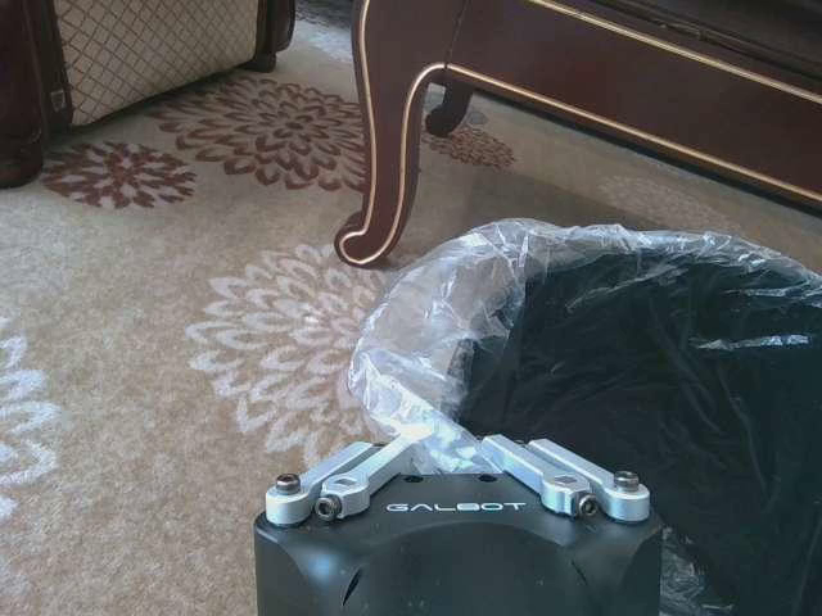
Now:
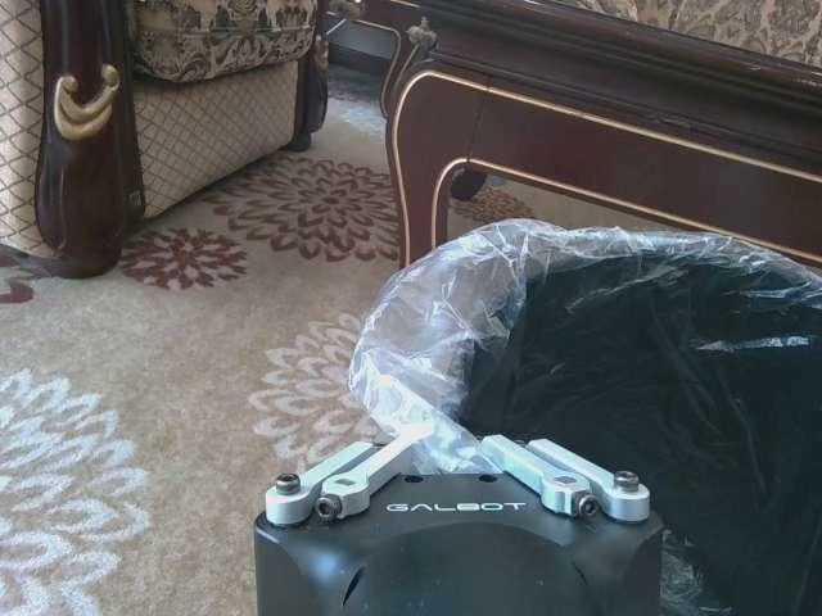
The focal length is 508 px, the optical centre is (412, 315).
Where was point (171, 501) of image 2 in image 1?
[84, 440]
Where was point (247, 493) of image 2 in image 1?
[176, 433]
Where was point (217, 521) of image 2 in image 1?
[139, 463]
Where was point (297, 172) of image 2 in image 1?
[258, 94]
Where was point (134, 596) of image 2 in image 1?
[30, 546]
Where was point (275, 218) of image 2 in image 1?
[230, 140]
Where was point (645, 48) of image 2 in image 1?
out of view
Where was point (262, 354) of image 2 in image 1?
[205, 283]
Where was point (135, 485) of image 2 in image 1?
[42, 421]
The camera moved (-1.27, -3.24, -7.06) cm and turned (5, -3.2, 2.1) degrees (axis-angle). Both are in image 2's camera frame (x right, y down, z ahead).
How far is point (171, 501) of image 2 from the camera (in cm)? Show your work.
In image 1: (84, 440)
Lens distortion: small
Corrected for the turn = (84, 440) rotated by (-5, 3.2, -2.1) degrees = (120, 495)
Parallax in x = 120 − 171 = -51 px
Pixels from centre = 120 − 412 = -292 px
Depth = (focal length × move right − pixels from centre × move ahead) ÷ parallax = (508 × (-1.27) − (-292) × (-7.06)) ÷ (-51) = (-645.16 − 2061.52) ÷ (-51) = -2706.68 ÷ (-51) = 53.1 cm
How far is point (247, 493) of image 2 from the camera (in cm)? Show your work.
In image 1: (176, 433)
Lens distortion: small
Corrected for the turn = (176, 433) rotated by (-5, 3.2, -2.1) degrees = (210, 486)
Parallax in x = 210 − 247 = -37 px
Pixels from centre = 210 − 412 = -202 px
Depth = (focal length × move right − pixels from centre × move ahead) ÷ parallax = (508 × (-1.27) − (-202) × (-7.06)) ÷ (-37) = (-645.16 − 1426.12) ÷ (-37) = -2071.28 ÷ (-37) = 56.0 cm
